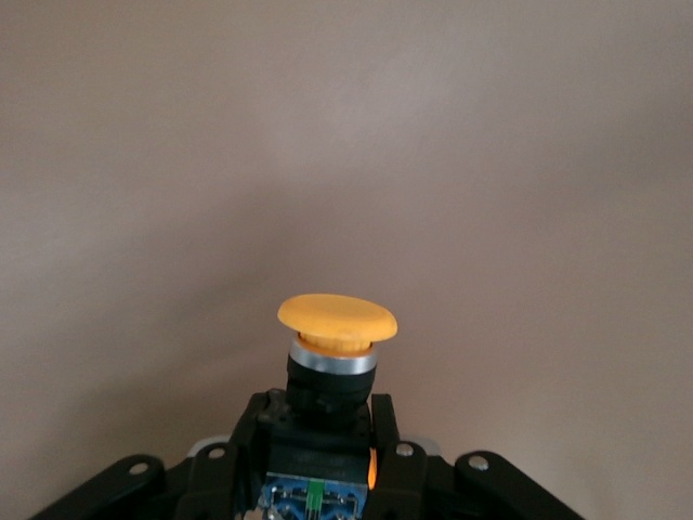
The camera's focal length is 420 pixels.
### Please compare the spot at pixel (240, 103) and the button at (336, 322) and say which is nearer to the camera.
the button at (336, 322)

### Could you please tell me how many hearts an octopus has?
Three hearts

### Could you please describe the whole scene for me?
A yellow mushroom-shaped push button with a silver collar sits on a black base, with black mechanical arms spreading out to either side. Part of a blue circuit board with a green piece shows below it. The background is a plain, softly shaded beige-brown surface.

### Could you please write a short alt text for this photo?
A yellow push button mounted on a black mechanical device in front of a plain beige-brown background.

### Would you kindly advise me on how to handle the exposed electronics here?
Avoid touching the bare circuit board, and switch off the power before working near it.

